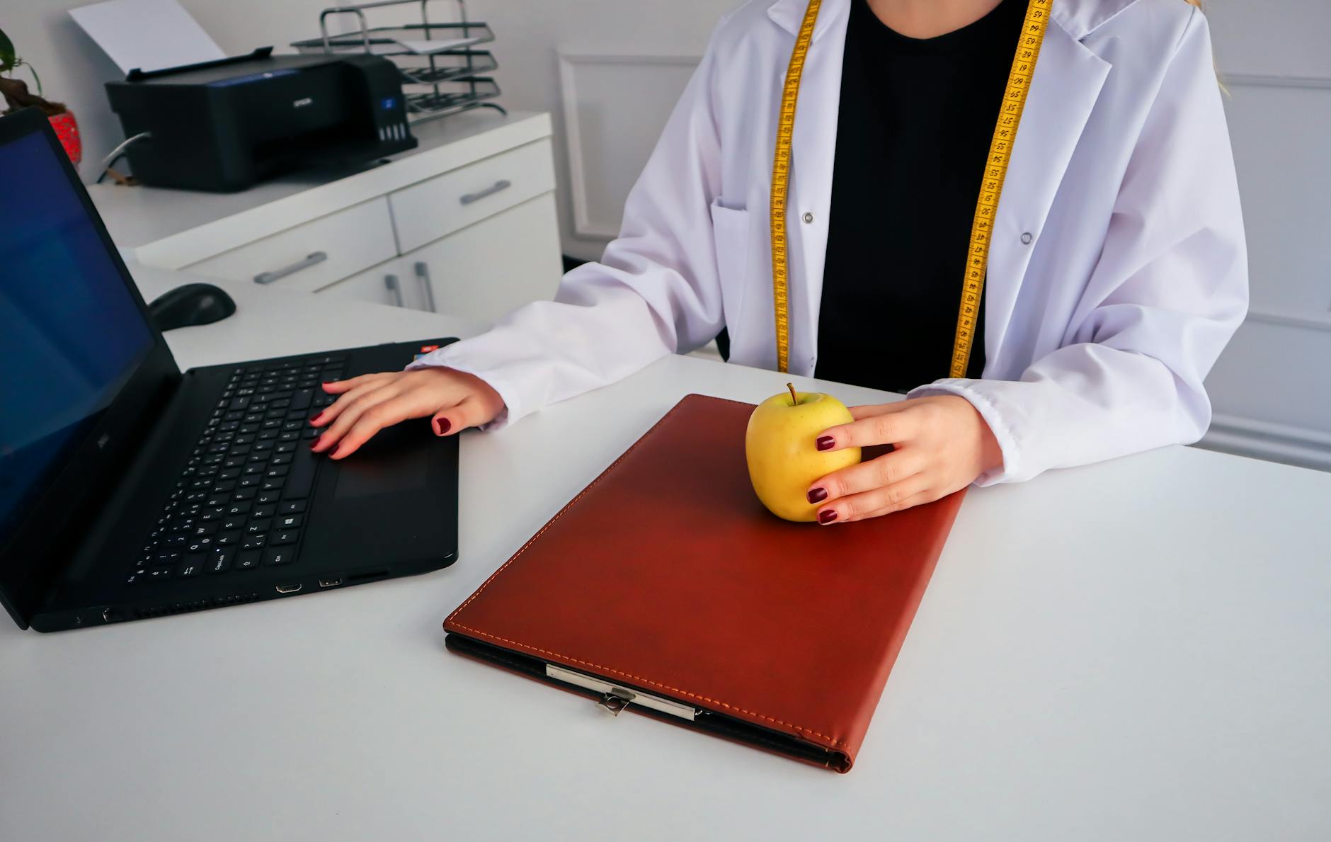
What distance separates the black printer from the camera?
Answer: 160.9 cm
What's the spatial distance between the black printer at (x=258, y=119) and the laptop keyboard at (x=243, y=476)?
Answer: 99.1 cm
Quick one: depth of the lab coat sleeve cuff at (x=989, y=418)?
Answer: 74.2 cm
Work out which of the laptop keyboard and the folder metal clasp at (x=621, y=695) is closer to the camera.
Answer: the folder metal clasp
Taking 200 cm as the threshold, is the brown leather folder beyond it from the camera?
Answer: no
Does the spot at (x=287, y=9) lie farther from the camera than the spot at (x=459, y=649)?
Answer: yes
